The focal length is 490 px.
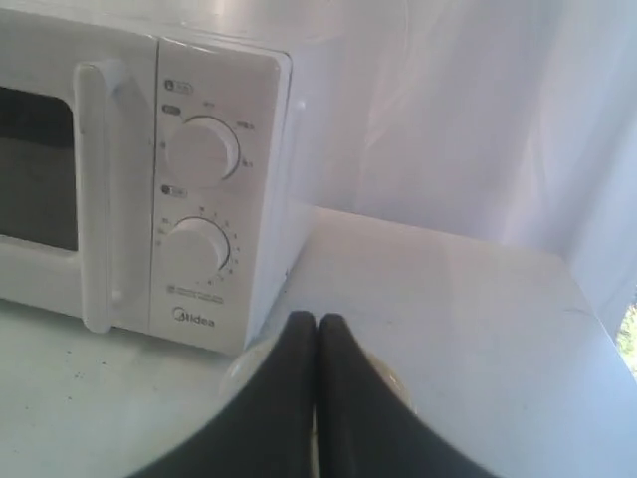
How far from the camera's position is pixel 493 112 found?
71.1 centimetres

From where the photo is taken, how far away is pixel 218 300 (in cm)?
38.6

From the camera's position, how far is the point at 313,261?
601 millimetres

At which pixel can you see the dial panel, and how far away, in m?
(204, 199), 0.343 m

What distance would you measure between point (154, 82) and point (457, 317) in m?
0.389

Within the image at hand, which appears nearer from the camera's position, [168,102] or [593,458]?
[168,102]

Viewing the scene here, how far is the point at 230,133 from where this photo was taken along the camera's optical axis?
0.317 m

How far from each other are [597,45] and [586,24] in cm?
3.1

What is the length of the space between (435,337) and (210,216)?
27.3cm

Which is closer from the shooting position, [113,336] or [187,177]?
[187,177]

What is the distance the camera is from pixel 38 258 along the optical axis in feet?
1.313

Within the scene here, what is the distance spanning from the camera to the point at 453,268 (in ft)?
2.091

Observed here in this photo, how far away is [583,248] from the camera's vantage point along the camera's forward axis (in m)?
0.757

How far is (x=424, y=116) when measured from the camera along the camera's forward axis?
0.736 m

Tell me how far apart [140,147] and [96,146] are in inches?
1.32

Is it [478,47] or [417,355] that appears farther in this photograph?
[478,47]

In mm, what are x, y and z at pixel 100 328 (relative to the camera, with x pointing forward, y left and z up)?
(374, 164, -83)

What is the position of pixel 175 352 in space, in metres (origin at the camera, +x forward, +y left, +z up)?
(0.422, 0.121, -0.115)
